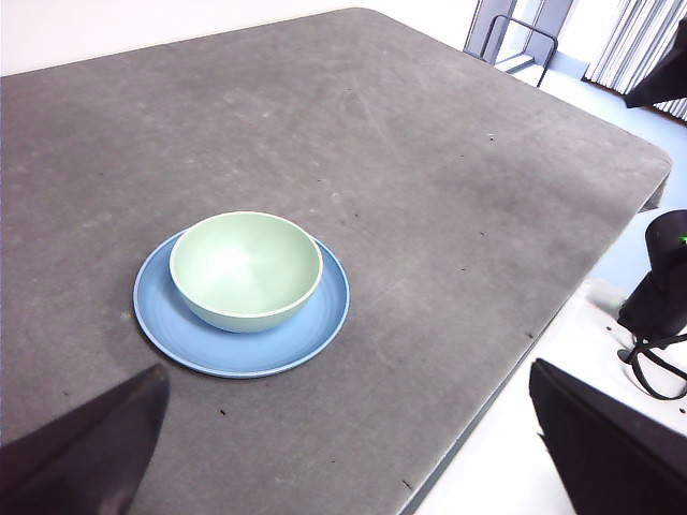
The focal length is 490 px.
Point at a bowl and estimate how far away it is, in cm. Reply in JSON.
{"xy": [244, 267], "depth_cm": 51.3}
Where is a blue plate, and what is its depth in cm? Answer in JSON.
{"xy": [213, 351], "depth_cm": 44.1}
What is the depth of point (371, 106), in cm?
84.2
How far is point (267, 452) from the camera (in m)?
0.386
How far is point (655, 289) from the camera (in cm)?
50.9
